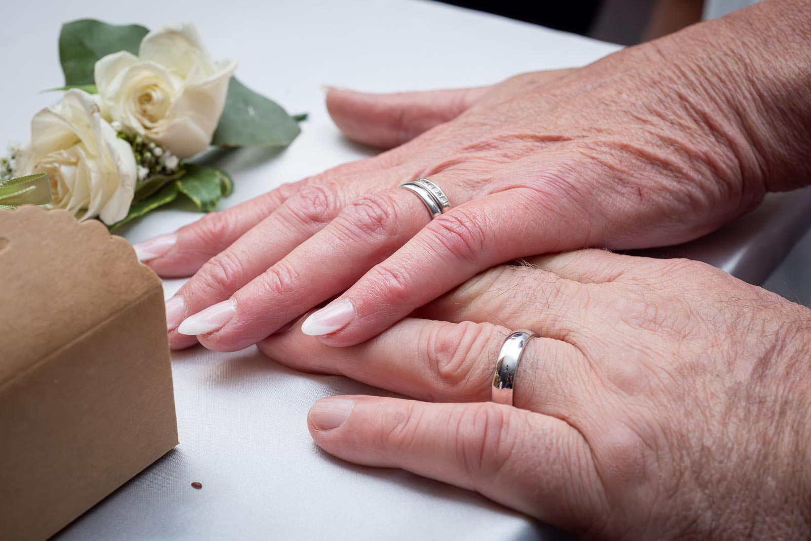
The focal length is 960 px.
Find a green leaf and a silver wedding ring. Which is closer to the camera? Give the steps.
Green leaf: pixel (93, 46), depth ≈ 36.1 cm
Silver wedding ring: pixel (509, 365), depth ≈ 25.7 cm
Comparison: 25.7 < 36.1
Closer: silver wedding ring
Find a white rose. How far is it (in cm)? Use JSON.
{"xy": [166, 89], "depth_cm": 33.4}
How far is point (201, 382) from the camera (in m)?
0.278
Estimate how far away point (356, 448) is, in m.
0.252
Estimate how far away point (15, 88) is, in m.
0.401
